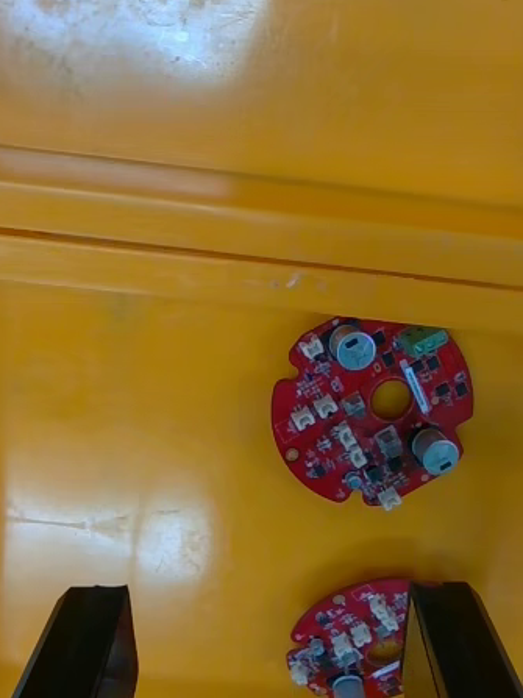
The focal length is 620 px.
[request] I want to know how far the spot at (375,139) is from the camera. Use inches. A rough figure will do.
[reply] 10
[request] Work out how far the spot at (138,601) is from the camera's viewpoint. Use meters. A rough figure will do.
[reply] 0.32
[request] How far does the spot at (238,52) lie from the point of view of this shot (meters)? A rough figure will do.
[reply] 0.23
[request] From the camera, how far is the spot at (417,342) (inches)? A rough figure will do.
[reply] 10
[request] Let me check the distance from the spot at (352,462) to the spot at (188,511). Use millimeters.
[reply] 85
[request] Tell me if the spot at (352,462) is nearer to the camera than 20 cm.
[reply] no
